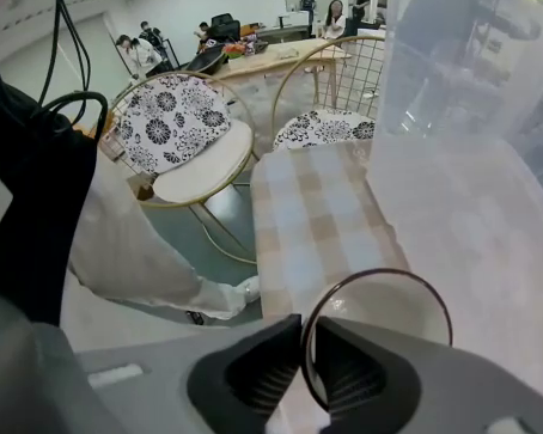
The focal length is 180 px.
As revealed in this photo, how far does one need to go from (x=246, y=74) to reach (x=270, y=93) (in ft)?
4.379

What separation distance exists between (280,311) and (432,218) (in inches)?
8.89

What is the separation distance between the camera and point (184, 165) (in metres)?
0.648

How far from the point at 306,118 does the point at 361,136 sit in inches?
7.72

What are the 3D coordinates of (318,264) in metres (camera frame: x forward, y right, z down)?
(0.190, 0.051, 0.053)

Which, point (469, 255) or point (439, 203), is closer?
point (469, 255)

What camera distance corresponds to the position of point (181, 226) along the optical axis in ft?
3.824

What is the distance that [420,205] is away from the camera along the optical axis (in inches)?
7.61

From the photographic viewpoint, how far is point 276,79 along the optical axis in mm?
2500

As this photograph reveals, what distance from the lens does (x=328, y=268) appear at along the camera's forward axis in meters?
0.186

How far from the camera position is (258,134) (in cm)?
188.3

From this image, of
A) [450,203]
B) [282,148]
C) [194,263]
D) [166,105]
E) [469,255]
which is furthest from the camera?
[194,263]

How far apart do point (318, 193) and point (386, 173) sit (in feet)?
0.358

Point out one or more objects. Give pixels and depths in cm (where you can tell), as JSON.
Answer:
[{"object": "checked tablecloth", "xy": [313, 214], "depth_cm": 22.1}, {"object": "clear glass cup", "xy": [398, 307]}]

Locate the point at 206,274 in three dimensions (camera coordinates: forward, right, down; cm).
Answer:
(98.0, -37.1, 31.4)

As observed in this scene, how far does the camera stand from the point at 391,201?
20.6cm

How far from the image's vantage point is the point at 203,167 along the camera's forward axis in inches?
24.32

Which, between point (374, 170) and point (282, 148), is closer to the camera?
point (374, 170)
